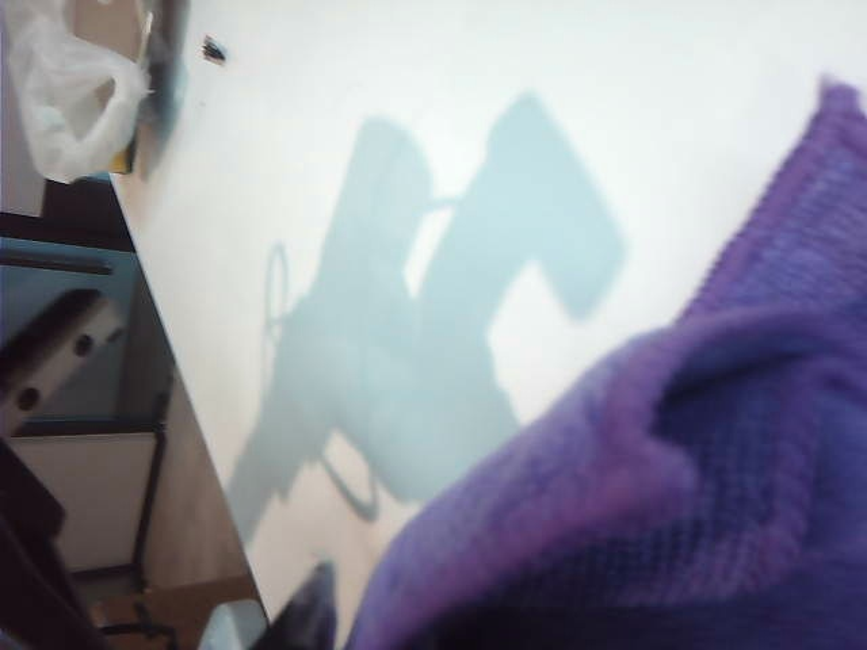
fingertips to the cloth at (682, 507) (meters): 0.063
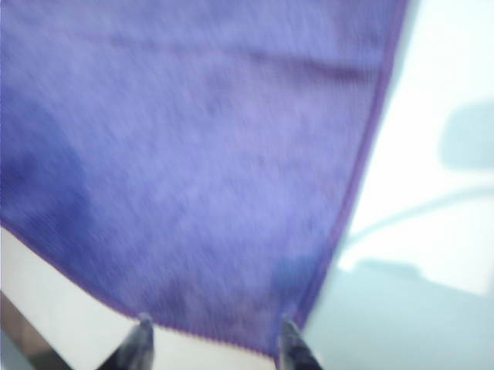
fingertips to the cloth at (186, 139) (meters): 0.122
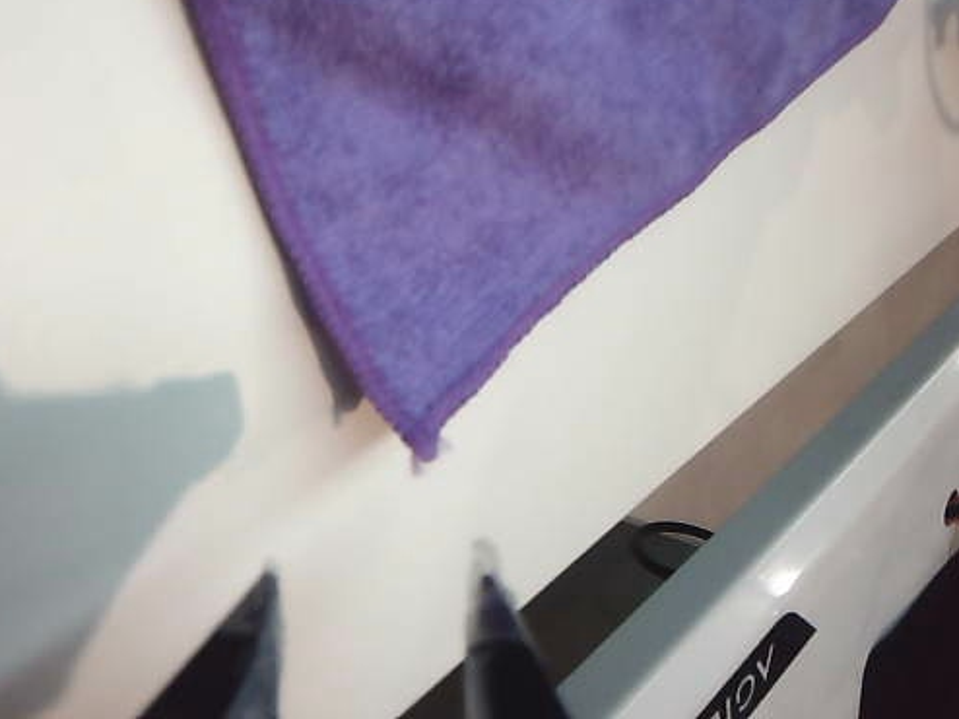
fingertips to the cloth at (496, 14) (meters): 0.102
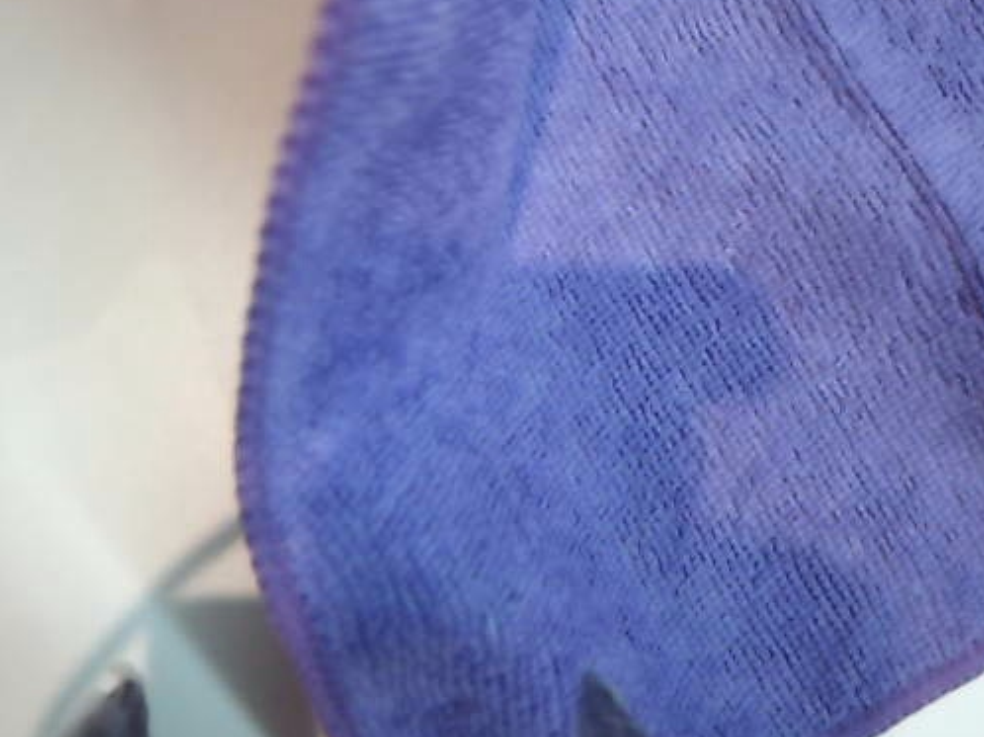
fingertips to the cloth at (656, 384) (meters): 0.090
